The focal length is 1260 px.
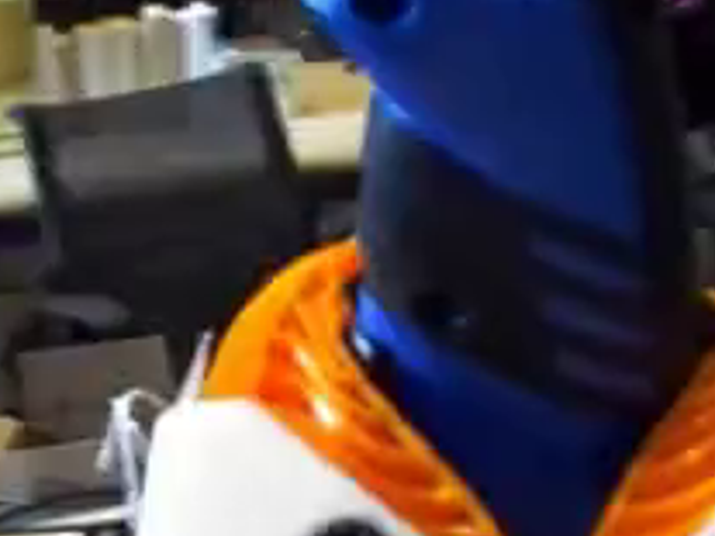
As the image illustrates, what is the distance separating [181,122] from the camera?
1.92 meters

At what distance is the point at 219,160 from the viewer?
1911 mm

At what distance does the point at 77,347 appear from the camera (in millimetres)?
1718

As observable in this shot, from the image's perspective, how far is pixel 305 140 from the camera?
81.72 inches

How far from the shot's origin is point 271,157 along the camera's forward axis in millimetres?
1916

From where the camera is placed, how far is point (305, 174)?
1.98 meters
